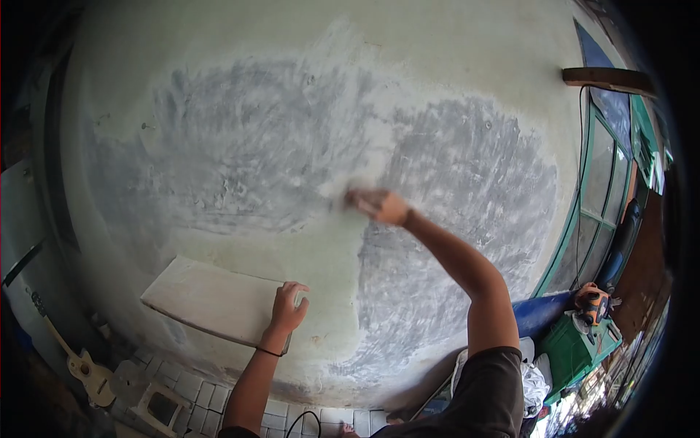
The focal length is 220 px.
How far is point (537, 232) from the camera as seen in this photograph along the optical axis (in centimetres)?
52.7

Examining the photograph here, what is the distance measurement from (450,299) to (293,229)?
1.799 feet

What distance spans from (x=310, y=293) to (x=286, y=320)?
0.21 m

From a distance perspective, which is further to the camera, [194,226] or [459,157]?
[194,226]

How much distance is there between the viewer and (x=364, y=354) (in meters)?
0.78

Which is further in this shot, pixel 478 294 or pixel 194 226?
pixel 194 226

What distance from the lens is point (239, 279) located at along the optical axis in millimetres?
635

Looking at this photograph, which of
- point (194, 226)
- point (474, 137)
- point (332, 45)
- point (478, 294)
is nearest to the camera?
point (478, 294)

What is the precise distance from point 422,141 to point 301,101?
0.28 metres

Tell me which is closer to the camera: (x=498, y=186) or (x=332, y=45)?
(x=332, y=45)

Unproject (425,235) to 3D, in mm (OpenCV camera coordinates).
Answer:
(171, 27, 412)

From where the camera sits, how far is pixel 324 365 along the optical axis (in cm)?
82.8

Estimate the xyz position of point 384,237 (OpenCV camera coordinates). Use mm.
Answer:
(121, 42, 567)

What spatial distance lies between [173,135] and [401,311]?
88.8 cm

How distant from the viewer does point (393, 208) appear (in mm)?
465

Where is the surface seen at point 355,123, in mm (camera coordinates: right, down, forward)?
(39, -212, 454)

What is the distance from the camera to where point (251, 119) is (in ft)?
1.50

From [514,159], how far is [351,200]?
465 mm

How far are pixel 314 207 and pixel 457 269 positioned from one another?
0.35 meters

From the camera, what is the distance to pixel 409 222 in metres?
0.45

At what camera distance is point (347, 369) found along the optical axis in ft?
2.76

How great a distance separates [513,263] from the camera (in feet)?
1.89

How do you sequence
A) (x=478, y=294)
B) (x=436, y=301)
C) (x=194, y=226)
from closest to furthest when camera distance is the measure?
(x=478, y=294) → (x=194, y=226) → (x=436, y=301)
